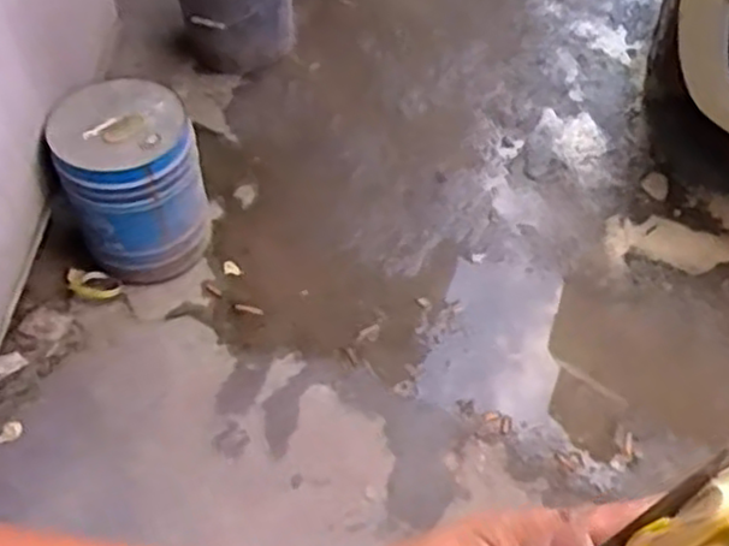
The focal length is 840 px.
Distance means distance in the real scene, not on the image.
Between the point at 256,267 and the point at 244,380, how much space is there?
0.989ft

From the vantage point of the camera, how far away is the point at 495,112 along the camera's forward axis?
229.1 cm

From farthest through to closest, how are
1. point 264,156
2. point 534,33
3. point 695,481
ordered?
1. point 534,33
2. point 264,156
3. point 695,481

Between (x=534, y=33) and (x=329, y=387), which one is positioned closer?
(x=329, y=387)

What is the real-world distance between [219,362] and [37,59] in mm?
714

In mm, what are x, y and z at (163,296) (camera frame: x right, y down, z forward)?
(-452, 50, 1922)

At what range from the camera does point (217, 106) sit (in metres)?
2.297

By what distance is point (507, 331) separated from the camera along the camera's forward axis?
1.876 m

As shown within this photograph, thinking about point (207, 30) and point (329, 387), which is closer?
point (329, 387)

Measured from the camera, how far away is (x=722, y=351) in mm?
1878

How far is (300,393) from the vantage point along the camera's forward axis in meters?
1.766

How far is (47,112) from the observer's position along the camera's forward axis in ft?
5.201

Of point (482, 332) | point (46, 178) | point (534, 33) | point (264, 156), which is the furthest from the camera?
point (534, 33)

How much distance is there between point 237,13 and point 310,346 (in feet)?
2.916

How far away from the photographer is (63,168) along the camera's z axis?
1.629 m

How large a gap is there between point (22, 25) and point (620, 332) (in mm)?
1405

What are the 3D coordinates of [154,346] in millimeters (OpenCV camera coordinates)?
(-453, 158, 1860)

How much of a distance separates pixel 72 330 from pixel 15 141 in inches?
19.51

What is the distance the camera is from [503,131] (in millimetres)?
2249

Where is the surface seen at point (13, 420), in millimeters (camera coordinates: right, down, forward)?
(-691, 288, 1720)

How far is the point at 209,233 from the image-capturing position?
6.344 feet

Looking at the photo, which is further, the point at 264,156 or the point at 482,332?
the point at 264,156

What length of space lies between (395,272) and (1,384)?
87.1 cm
